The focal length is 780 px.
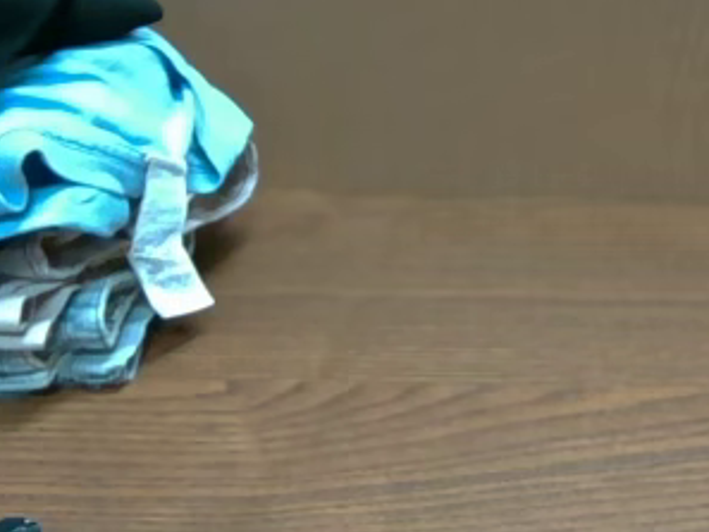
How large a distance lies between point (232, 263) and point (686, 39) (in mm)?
359

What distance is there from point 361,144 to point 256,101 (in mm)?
84

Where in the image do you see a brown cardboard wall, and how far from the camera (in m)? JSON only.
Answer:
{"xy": [667, 27], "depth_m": 0.541}

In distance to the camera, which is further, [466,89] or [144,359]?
[466,89]

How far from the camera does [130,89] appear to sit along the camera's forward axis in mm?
389

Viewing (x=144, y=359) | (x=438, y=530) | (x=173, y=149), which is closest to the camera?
(x=438, y=530)

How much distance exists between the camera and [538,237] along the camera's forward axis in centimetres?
55.6

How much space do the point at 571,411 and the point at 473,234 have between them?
0.671ft

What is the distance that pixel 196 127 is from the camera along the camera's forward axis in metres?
0.453

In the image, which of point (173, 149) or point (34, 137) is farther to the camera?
point (173, 149)

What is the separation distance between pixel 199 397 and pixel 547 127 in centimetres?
34.2

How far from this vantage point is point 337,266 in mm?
518

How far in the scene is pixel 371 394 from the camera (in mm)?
397

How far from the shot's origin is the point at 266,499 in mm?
334

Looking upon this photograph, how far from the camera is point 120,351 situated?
401 millimetres

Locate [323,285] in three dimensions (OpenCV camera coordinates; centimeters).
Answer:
(-1.9, 1.2, 49.8)

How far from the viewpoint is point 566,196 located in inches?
24.27

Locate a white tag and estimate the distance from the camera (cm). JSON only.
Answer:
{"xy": [170, 251], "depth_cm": 38.8}

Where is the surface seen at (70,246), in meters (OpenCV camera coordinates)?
(-0.133, -0.009, 0.380)
